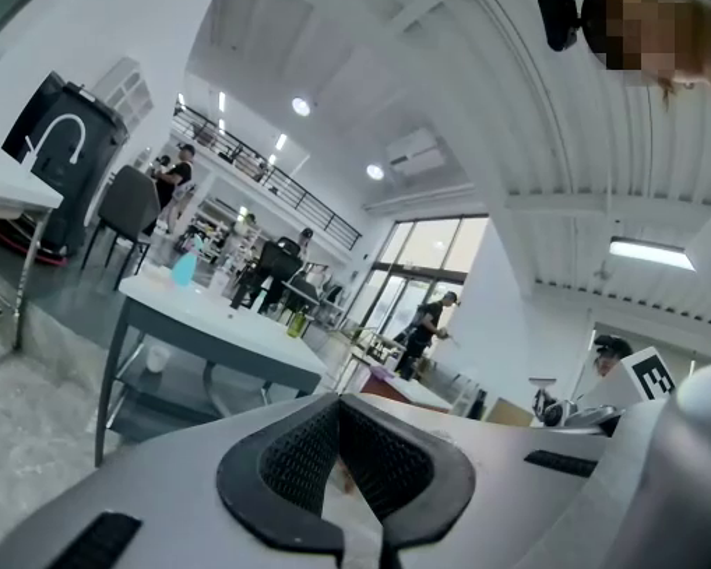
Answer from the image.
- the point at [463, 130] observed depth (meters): 1.43
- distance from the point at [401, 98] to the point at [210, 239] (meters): 5.92
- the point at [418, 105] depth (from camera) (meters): 4.02
